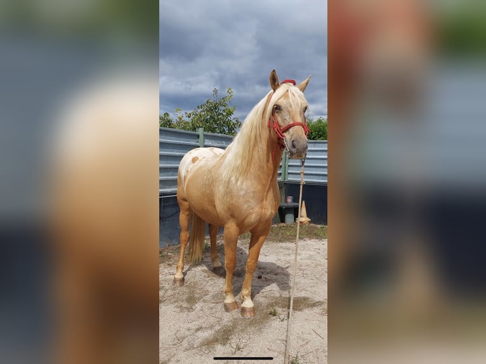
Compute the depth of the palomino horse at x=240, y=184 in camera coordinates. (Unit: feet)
7.9 feet
